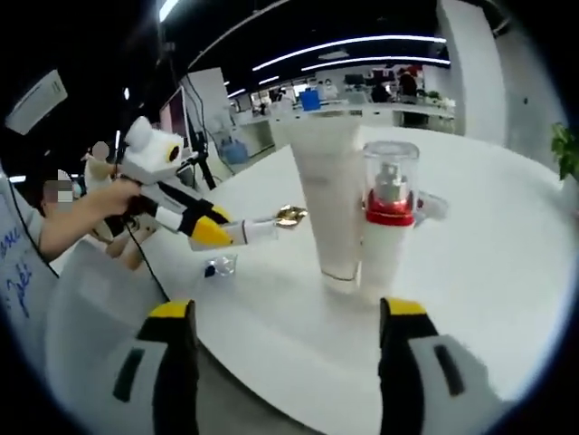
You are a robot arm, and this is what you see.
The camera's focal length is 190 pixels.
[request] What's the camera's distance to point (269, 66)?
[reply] 420.0 centimeters or so.
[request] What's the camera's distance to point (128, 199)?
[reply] 18.6 centimeters or so.
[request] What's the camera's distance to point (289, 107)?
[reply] 280.6 centimeters or so.
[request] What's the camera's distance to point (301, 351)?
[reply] 15.9 centimeters or so.
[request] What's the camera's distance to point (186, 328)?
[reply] 7.1 centimeters or so.
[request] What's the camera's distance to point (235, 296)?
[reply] 23.8 centimeters or so.
